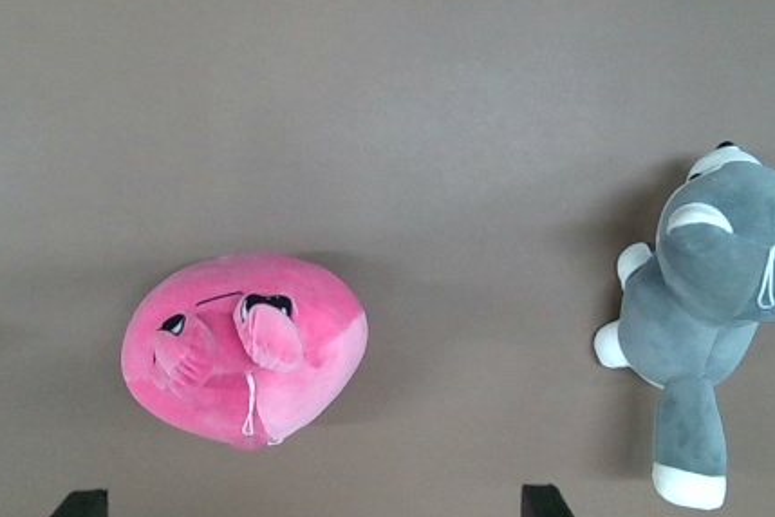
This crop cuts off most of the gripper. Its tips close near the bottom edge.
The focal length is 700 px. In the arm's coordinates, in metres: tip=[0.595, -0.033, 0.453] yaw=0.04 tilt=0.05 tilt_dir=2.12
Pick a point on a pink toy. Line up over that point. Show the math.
Pink toy: at (239, 349)
Where the gripper would land: (358, 275)
Offset right in the image ≈ -0.077 m
Offset up in the image ≈ -0.032 m
Image right, in the arm's axes = (cos(yaw), sin(yaw)) = (cos(0.04), sin(0.04)) = (0.999, 0.040)
Image up, in the arm's axes = (-sin(yaw), cos(yaw)) = (-0.040, 0.999)
Move = offset right * image right + offset up * image up = -0.077 * (0.999, 0.040) + (-0.032) * (-0.040, 0.999) = (-0.076, -0.035) m
New position = tip + move = (0.595, -0.033) + (-0.076, -0.035) = (0.519, -0.068) m
Length of the move = sqrt((-0.076)^2 + (-0.035)^2) = 0.084 m
Lined up already (within 0.02 m)? 0.084 >= 0.02, so no
